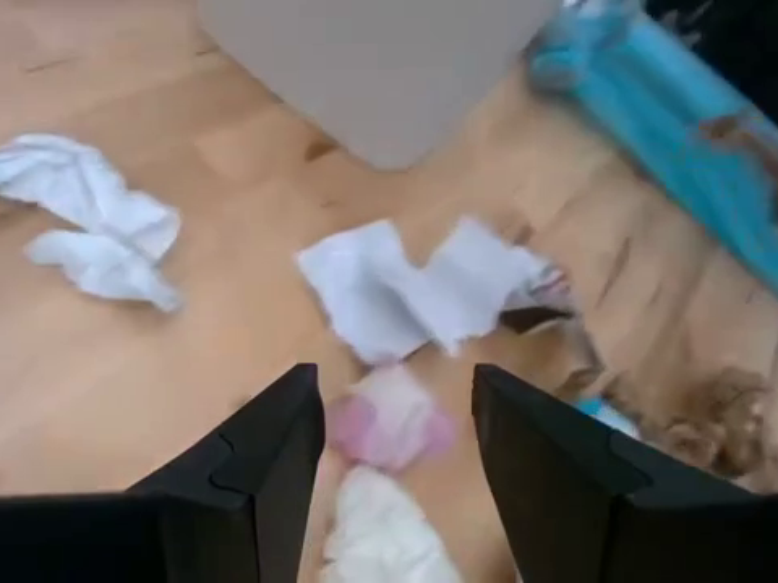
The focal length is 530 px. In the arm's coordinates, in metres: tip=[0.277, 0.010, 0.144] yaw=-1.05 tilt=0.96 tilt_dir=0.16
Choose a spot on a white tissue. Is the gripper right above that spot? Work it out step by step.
White tissue: pixel (381, 535)
Where the gripper would land: (221, 497)
Error right in the picture: about 0.066 m
Error up in the picture: about -0.013 m
Picture right, in the arm's axes = (cos(yaw), sin(yaw)) = (cos(-1.05), sin(-1.05)) = (0.498, -0.867)
Picture up, in the arm's axes = (-sin(yaw), cos(yaw)) = (0.867, 0.498)
Move = error right * picture right + error up * picture up = 0.066 * (0.498, -0.867) + (-0.013) * (0.867, 0.498) = (0.022, -0.064) m
New position = tip + move = (0.277, 0.010) + (0.022, -0.064) = (0.299, -0.054) m
Distance to move = sqrt(0.022^2 + (-0.064)^2) = 0.068 m
Lined up (within 0.02 m)? 0.068 >= 0.02, so no
